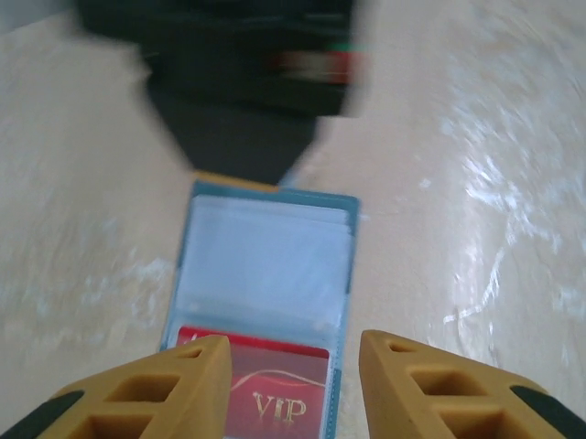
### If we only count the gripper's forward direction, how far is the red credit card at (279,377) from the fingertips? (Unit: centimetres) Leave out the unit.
6.9

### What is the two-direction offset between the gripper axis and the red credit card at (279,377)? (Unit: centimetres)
left 0.7 and down 9.4

